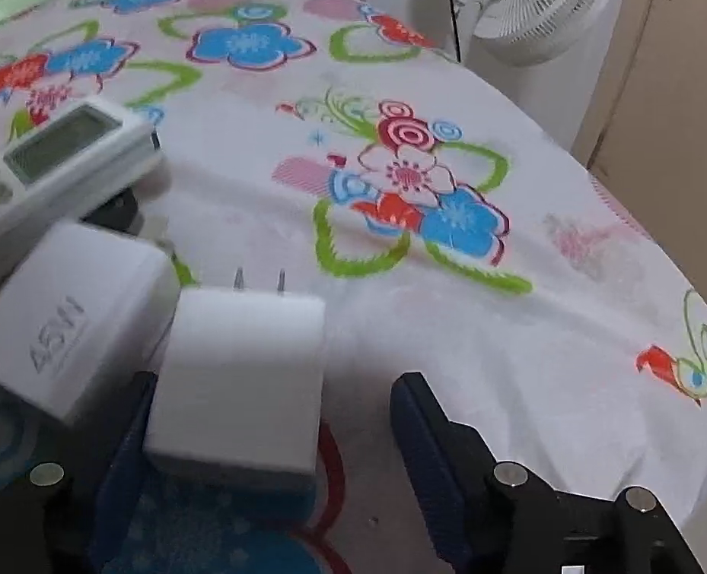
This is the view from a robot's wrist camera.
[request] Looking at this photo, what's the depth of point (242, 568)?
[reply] 9.6 centimeters.
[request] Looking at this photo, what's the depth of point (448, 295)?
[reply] 15.3 centimeters.
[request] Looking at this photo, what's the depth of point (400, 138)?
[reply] 20.9 centimeters.
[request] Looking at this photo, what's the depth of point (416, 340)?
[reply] 14.2 centimeters.
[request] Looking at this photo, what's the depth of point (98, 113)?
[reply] 14.4 centimeters.
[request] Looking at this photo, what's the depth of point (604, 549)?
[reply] 6.3 centimeters.
